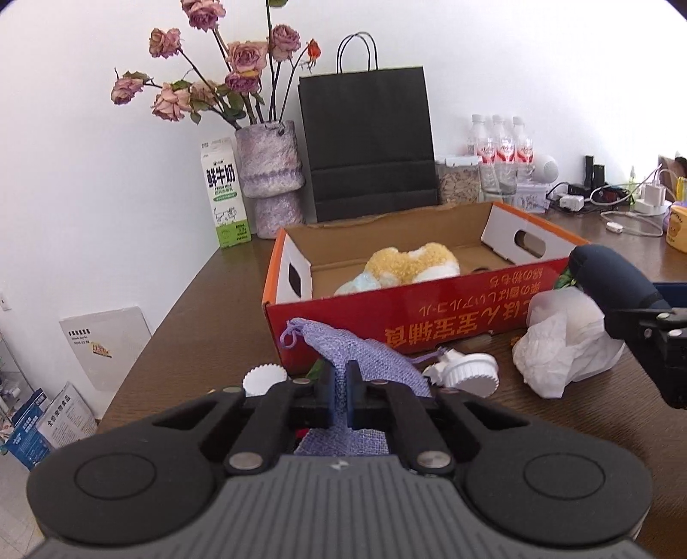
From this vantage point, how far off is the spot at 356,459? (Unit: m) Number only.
0.059
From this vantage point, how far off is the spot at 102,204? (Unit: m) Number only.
0.691
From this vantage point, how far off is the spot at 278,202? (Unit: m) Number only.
0.634
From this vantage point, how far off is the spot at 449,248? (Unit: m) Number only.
0.479
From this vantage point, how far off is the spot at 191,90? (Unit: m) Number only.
0.517
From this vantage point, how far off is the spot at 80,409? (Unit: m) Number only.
0.958
